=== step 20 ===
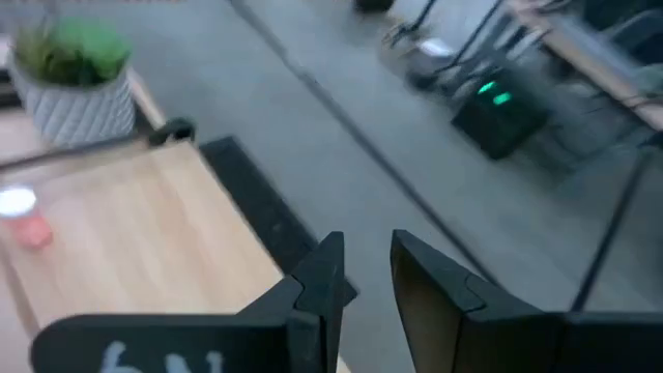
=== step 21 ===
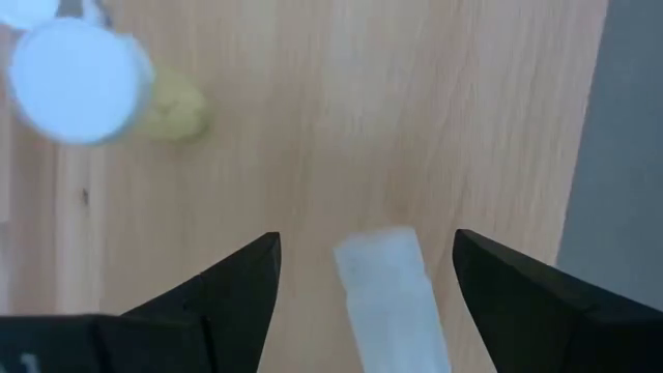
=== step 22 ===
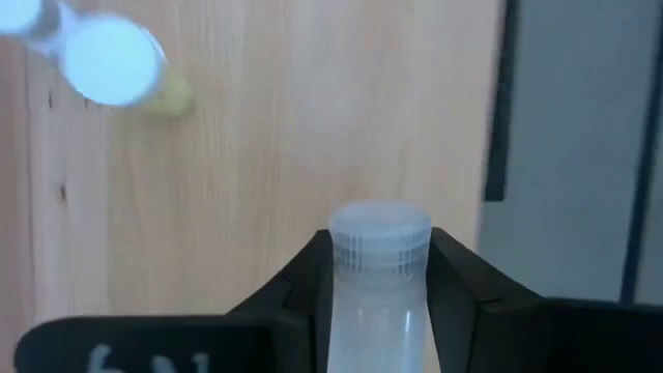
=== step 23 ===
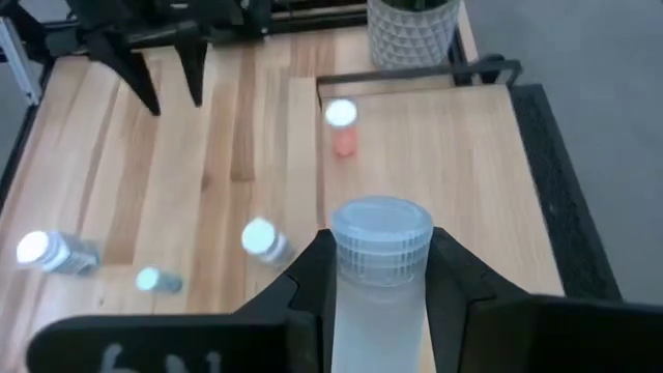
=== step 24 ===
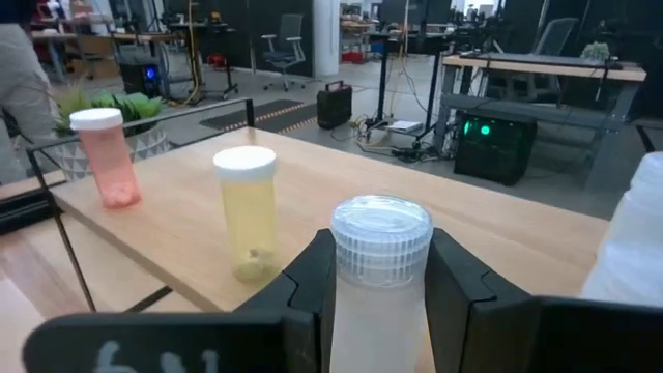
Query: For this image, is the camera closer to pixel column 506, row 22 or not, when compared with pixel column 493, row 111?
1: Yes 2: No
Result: 2
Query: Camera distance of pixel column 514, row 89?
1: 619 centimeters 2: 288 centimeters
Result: 2
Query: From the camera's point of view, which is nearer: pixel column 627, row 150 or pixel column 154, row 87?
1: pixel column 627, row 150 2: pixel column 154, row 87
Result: 1
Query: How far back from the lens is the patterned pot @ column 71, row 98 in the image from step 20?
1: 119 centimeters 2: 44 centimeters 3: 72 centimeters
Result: 2
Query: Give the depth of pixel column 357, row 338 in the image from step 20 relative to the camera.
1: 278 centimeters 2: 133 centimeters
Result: 2
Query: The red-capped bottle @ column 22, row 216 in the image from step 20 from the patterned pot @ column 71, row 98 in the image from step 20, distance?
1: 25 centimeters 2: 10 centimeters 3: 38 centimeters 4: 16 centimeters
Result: 1
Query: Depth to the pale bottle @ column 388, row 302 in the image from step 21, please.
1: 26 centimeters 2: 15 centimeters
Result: 2
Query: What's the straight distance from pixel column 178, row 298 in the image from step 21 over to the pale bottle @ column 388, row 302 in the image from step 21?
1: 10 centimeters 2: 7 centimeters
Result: 1
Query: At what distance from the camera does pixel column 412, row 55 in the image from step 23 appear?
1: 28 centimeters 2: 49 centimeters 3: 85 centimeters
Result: 2
